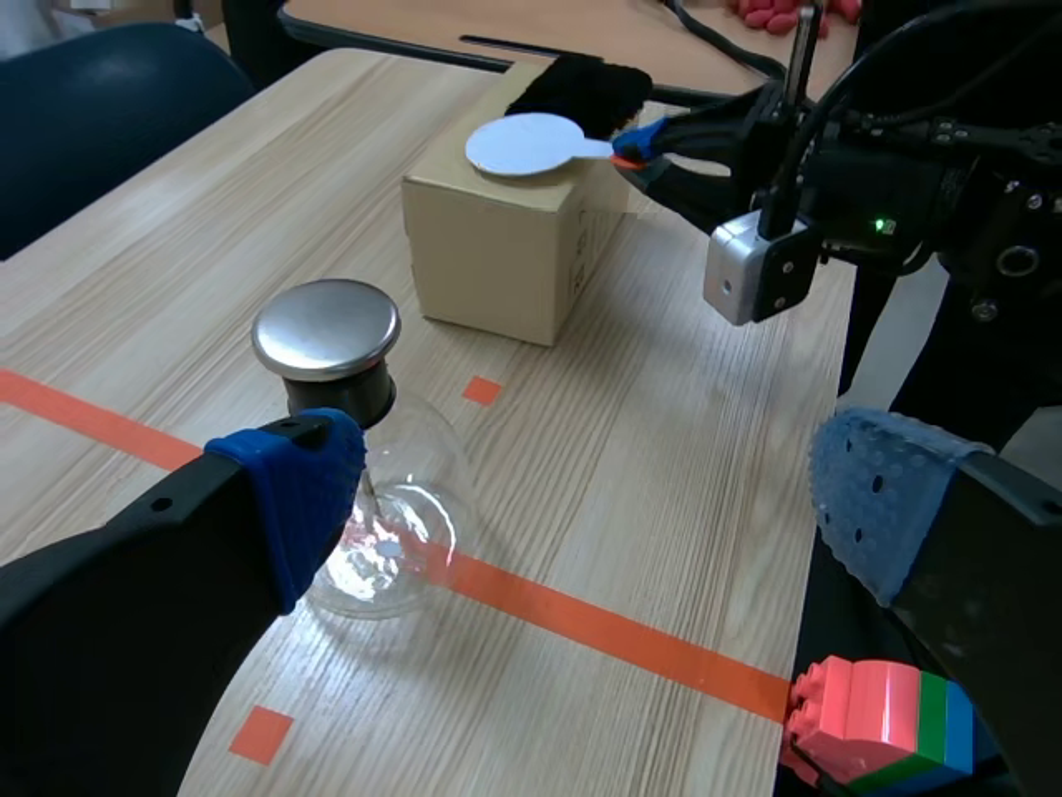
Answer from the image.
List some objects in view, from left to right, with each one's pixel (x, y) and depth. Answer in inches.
dark blue chair: [83, 115], 21.8 in
glass bottle: [329, 341], 8.4 in
cardboard box: [511, 258], 15.0 in
black cloth: [601, 97], 16.3 in
red fruit: [782, 24], 30.4 in
colorful toy block: [875, 728], 9.5 in

